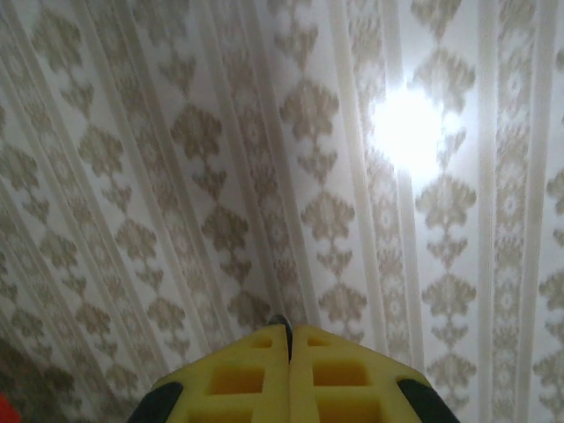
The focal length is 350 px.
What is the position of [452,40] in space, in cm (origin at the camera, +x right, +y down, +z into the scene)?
(16.9, -17.2, 34.3)

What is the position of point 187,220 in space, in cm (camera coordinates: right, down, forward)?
(-13.4, 1.3, 47.5)

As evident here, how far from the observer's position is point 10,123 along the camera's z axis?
46.0cm

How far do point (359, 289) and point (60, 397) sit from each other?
64.7cm

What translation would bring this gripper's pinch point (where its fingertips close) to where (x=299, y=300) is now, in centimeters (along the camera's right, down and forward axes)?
(2.0, 9.4, 40.4)

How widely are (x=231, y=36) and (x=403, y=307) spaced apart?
0.405 metres

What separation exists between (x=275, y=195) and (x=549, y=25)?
32.8 cm

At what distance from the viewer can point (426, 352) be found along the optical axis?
0.496 m

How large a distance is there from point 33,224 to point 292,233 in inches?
15.78

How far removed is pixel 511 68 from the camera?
13.52 inches

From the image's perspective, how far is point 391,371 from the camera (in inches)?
2.62

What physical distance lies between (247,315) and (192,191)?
20.7 centimetres

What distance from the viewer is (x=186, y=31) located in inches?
14.99

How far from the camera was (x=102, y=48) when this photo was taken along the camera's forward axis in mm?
403

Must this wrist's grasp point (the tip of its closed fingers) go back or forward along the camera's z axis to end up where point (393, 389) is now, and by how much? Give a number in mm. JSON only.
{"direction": "back", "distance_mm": 33}

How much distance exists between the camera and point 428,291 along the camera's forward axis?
1.501 feet

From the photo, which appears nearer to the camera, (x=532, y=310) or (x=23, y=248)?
(x=532, y=310)

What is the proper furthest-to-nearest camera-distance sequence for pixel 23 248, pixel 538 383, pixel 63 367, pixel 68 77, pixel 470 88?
pixel 63 367 → pixel 23 248 → pixel 538 383 → pixel 68 77 → pixel 470 88

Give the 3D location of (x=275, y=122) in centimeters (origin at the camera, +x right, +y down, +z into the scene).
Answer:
(-1.1, -10.5, 40.4)

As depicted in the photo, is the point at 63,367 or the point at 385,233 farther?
the point at 63,367

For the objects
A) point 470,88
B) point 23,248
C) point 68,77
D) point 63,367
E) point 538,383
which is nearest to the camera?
point 470,88

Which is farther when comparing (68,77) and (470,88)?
(68,77)

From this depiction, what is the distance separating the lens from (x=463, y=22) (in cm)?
33.6

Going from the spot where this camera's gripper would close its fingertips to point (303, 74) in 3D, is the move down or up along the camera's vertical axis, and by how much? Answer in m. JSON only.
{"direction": "up", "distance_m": 0.187}

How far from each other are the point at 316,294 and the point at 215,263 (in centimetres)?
15.2

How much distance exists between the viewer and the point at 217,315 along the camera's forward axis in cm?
53.3

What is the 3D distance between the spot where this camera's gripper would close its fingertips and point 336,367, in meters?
0.024
